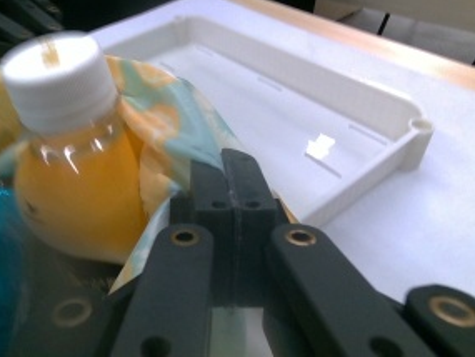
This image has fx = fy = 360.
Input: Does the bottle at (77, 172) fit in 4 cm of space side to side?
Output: Yep
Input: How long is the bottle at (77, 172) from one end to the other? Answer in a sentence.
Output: A ruler laid along the bottle at (77, 172) would read about 6.0 cm.
